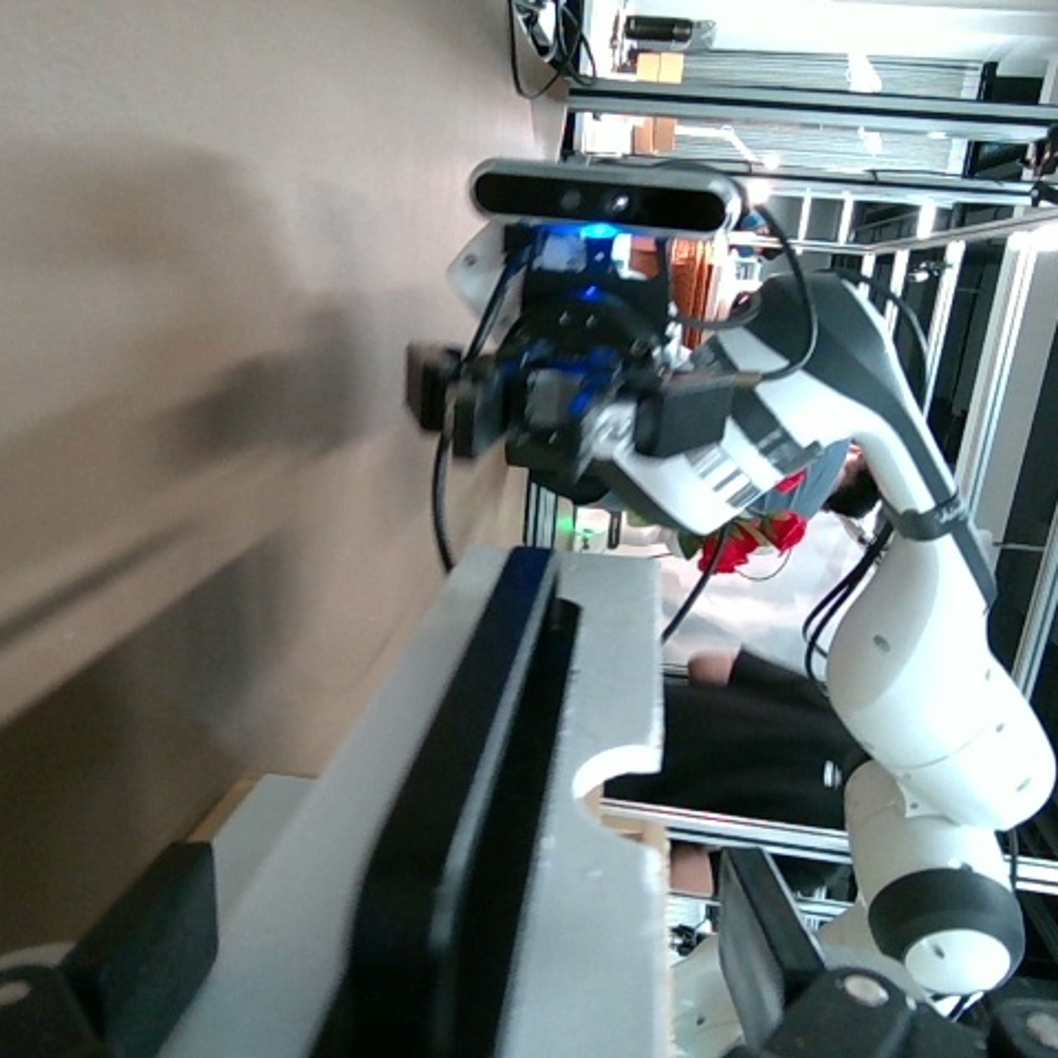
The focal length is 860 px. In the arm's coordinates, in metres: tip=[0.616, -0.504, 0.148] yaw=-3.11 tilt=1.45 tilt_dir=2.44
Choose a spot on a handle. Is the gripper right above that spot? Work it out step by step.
Handle: at (477, 816)
Where the gripper would land: (336, 842)
Offset right in the picture ≈ 0.004 m
Offset up in the picture ≈ 0.011 m
Picture right, in the arm's axes = (cos(yaw), sin(yaw)) = (cos(-3.11), sin(-3.11)) = (-1.000, -0.032)
Picture up, in the arm's axes = (-sin(yaw), cos(yaw)) = (0.032, -1.000)
Move = offset right × picture right + offset up × picture up = 0.004 × (-1.000, -0.032) + 0.011 × (0.032, -1.000) = (-0.004, -0.011) m
New position = tip + move = (0.616, -0.504) + (-0.004, -0.011) = (0.612, -0.515) m
Distance to move = √((-0.004)² + (-0.011)²) = 0.012 m
Lined up (within 0.02 m)? 0.012 < 0.02, so yes
